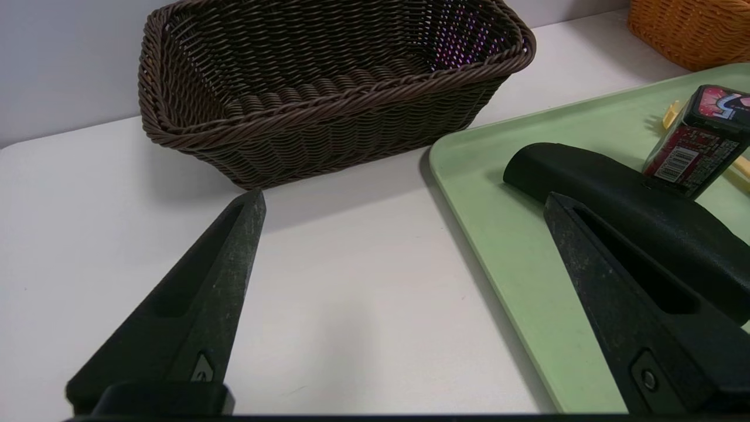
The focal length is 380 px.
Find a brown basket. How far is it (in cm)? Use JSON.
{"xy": [295, 88], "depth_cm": 42.5}
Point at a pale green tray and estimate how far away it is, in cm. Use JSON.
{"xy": [607, 125], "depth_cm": 36.7}
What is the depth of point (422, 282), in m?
0.28
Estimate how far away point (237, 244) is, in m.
0.10
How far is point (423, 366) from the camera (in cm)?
24.5
